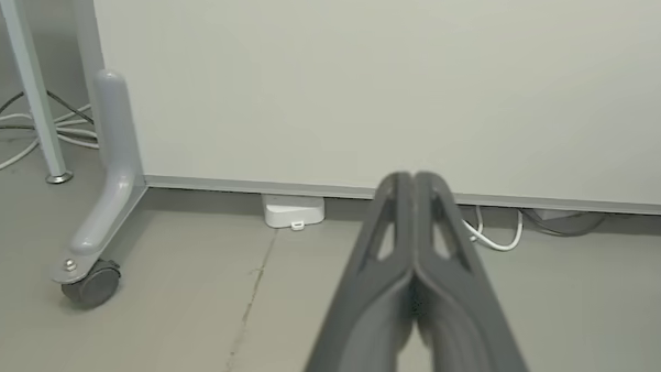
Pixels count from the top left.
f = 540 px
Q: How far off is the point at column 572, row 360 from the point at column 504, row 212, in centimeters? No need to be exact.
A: 30 cm
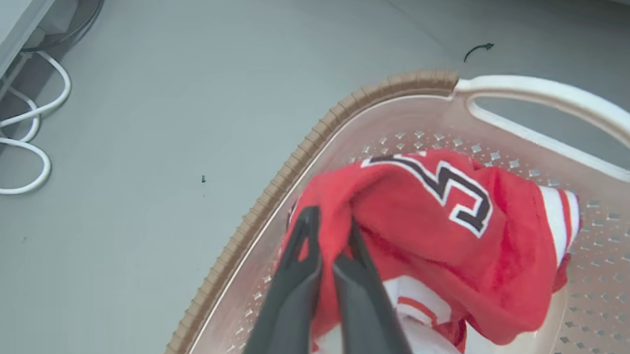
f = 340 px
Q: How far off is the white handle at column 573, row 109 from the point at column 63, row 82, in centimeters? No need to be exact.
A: 59 cm
